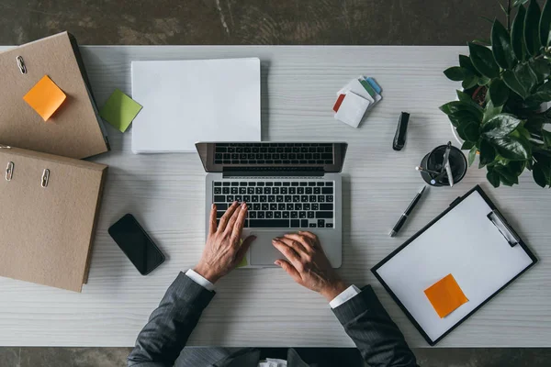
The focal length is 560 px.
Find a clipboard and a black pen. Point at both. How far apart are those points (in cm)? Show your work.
Clipboard: pixel (457, 257), depth ≈ 132.6 cm
Black pen: pixel (407, 212), depth ≈ 134.0 cm
Offset across the image ≈ 15.6 cm
Depth offset = 134.0 − 132.6 = 1.4 cm
Total distance = √(offset across the image² + depth offset²) = √(15.6² + 1.4²) = 15.7 cm
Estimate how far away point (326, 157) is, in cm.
131.3
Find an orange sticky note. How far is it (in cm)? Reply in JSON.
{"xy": [45, 97], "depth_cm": 131.1}
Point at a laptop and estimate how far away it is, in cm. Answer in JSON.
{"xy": [278, 192], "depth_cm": 132.8}
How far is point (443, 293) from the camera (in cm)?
131.5
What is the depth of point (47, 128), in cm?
133.1
